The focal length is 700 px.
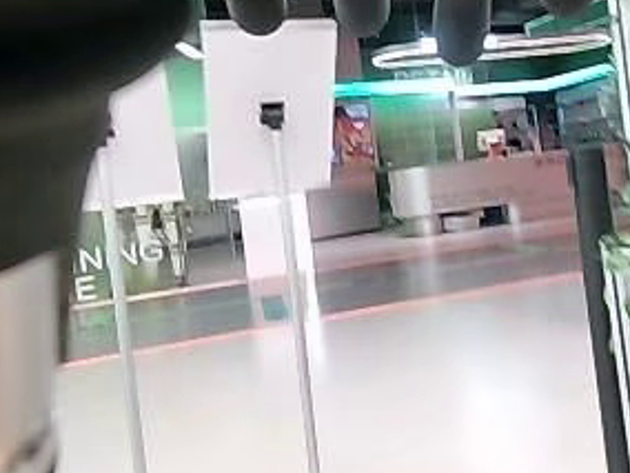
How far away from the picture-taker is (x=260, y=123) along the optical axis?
4.305ft

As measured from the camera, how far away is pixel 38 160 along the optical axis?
0.067 meters

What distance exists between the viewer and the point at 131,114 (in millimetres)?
1143

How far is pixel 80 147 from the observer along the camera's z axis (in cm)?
7.0

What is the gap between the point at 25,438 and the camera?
0.090 meters

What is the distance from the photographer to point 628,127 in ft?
2.911

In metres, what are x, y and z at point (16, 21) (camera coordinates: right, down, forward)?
(-0.024, -0.017, 0.058)

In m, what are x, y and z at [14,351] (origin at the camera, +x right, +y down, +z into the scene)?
(-0.032, 0.012, 0.080)

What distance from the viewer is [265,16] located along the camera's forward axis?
0.557 ft

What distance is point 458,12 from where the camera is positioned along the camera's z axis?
0.155 meters

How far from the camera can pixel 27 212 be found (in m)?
0.070
